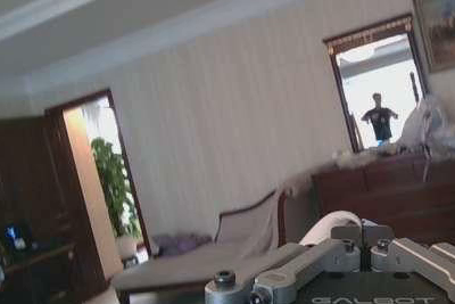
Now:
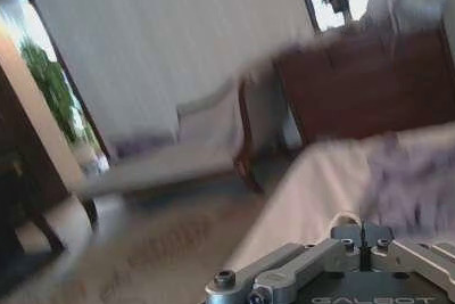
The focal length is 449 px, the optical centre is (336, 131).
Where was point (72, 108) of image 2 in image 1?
[124, 205]
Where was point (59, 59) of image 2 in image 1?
[124, 158]
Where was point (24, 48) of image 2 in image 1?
[95, 144]
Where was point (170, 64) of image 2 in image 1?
[219, 170]
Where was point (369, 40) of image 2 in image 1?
[402, 163]
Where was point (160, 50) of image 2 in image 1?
[213, 157]
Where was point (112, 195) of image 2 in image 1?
[146, 289]
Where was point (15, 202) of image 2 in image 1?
[60, 287]
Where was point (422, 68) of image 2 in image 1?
[451, 196]
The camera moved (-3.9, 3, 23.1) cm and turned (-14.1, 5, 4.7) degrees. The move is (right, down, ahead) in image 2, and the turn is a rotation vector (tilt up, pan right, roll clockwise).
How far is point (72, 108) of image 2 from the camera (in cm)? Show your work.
Same point in image 1: (124, 205)
Lens distortion: small
Corrected for the turn = (124, 205) rotated by (14.1, -5, -4.7) degrees = (80, 114)
Disparity in x = 80 − 72 = 8 px, too small to triangulate
Depth by eye ≈ 523.5 cm
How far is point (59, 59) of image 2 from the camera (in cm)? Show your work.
Same point in image 1: (124, 158)
Lens distortion: small
Corrected for the turn = (124, 158) rotated by (14.1, -5, -4.7) degrees = (70, 65)
Disparity in x = 70 − 59 = 11 px
Pixels from centre = 70 − 336 = -266 px
Depth = (focal length × move right − pixels from centre × move ahead) ÷ disparity = (449 × (-3.9) − (-266) × 23.1) ÷ 11 = (-1751.1 − (-6144.6)) ÷ 11 = 4393.5 ÷ 11 = 399.4 cm
